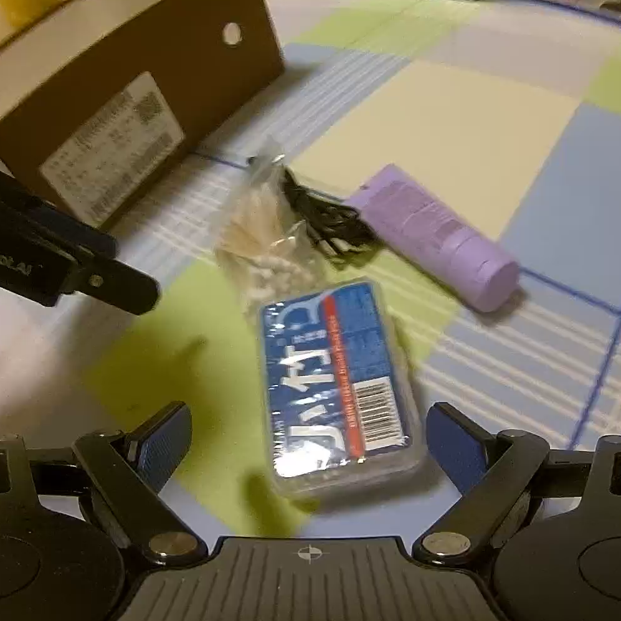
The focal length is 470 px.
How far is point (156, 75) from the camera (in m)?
0.285
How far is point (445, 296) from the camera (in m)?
0.214
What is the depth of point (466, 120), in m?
0.288
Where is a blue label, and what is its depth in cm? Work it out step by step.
Position in the image: (339, 387)
Opposite edges: (268, 392), (391, 363)
Size in the image = √((391 - 268)² + (392 - 363)²) = 126 px
True size ≈ 4.7 cm
Distance = focal length · true size / size in the image = 470 · 4.7 / 126 = 17.5 cm
